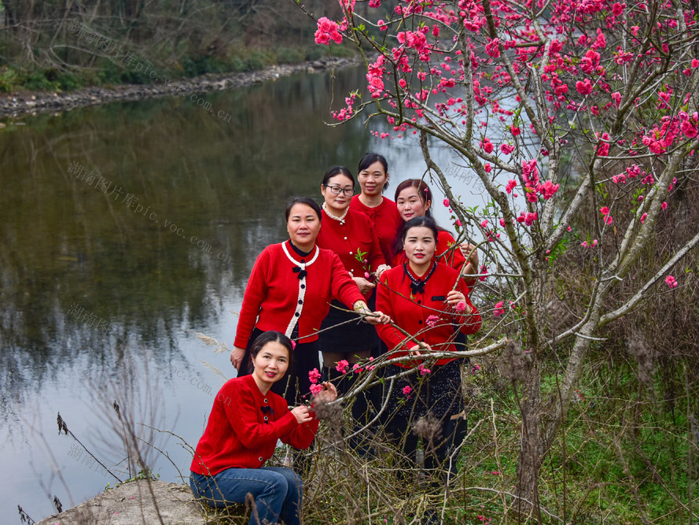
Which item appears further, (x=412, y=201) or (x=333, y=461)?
(x=412, y=201)

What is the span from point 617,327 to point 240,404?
2.82 m

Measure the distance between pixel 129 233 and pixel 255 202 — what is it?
254 cm

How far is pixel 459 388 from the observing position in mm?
3840

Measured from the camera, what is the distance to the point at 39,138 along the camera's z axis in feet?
59.0

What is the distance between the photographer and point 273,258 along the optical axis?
4.07 metres

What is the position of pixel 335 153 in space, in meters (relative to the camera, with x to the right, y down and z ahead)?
(-0.32, -2.43, 16.72)

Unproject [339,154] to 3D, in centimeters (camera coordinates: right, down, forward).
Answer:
(-23, -238, 1653)

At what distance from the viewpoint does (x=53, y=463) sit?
529 centimetres

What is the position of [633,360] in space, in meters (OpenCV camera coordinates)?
(1.86, 0.64, 4.89)

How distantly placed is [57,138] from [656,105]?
50.8 ft

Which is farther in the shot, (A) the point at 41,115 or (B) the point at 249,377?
(A) the point at 41,115

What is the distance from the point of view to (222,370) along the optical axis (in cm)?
658

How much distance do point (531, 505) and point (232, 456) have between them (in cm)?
134

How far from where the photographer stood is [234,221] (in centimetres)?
1144

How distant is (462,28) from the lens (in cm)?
333

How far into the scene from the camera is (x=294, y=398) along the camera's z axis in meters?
4.26

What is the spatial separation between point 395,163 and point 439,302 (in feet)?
37.7

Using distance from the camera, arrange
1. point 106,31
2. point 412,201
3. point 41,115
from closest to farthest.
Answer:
point 412,201, point 41,115, point 106,31

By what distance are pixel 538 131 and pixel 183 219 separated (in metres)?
8.53

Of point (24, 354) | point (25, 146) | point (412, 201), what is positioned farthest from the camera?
point (25, 146)

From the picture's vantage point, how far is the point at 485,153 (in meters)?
3.73

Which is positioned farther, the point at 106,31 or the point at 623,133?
the point at 106,31
